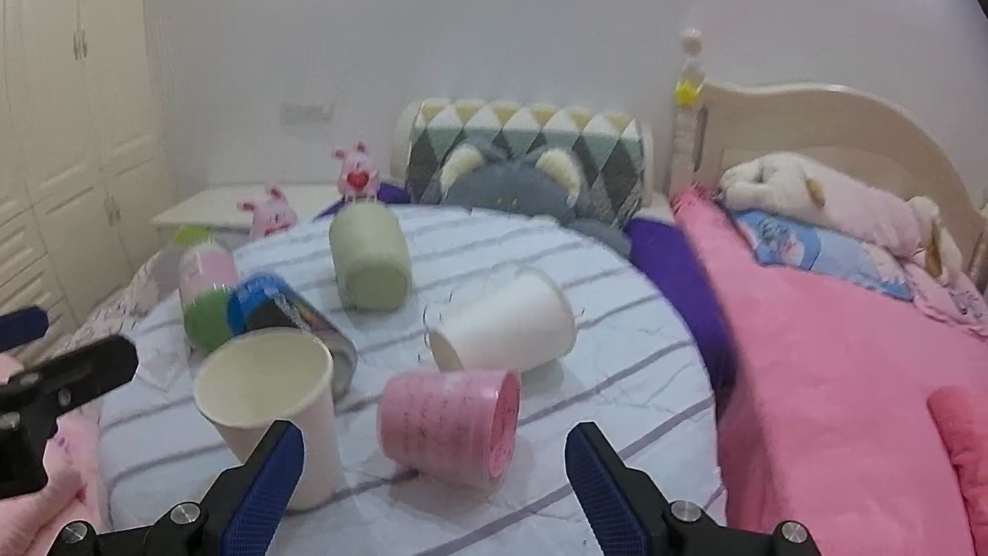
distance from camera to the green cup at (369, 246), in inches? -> About 14.5 inches from the camera.
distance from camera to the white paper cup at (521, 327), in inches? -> About 10.9 inches from the camera.
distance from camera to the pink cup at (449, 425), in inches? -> About 8.2 inches from the camera.
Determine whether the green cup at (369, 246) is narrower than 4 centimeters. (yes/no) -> No
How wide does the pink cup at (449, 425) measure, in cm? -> About 5.8 centimeters.
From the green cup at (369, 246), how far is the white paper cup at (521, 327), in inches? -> About 6.4 inches, straight-line.
